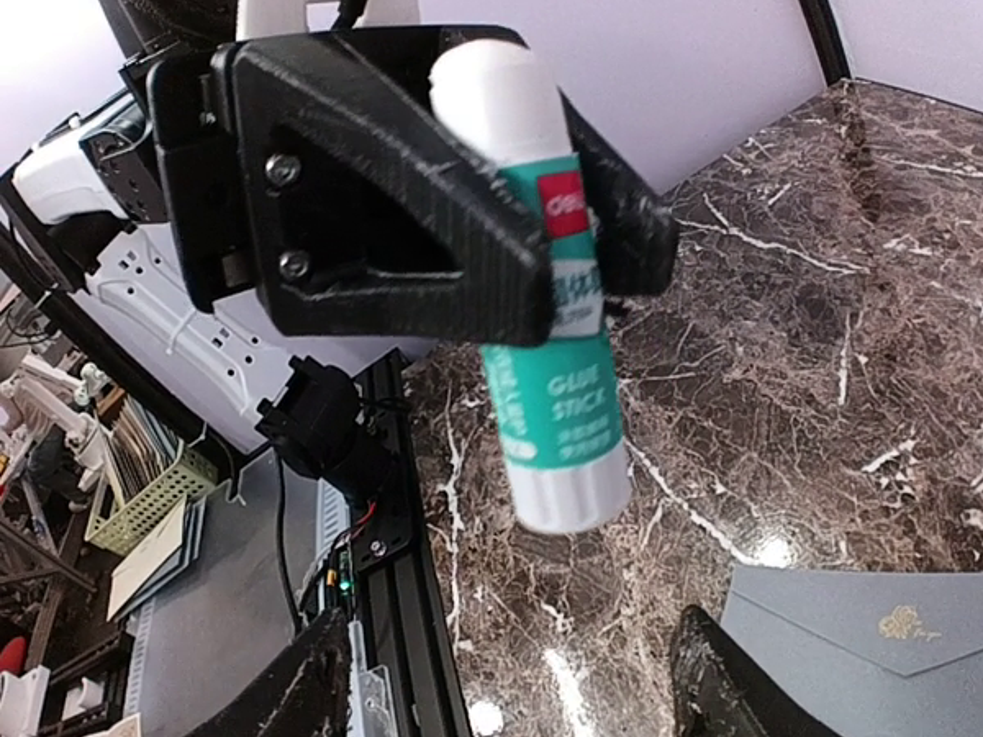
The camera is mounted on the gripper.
Looking from the camera, should the label 'the teal glue stick seen at (497, 97) is on the right of the envelope seen at (890, 657)' be rejected?
1: yes 2: no
1
A helper must lay a rope straight from the camera to one object. Which requires the longest rope, the envelope seen at (890, 657) or the teal glue stick seen at (497, 97)?
1: the envelope 2: the teal glue stick
1
Viewing this photo the right way up, on which side of the teal glue stick seen at (497, 97) does the envelope seen at (890, 657) appear: left or right?
1: right 2: left
1
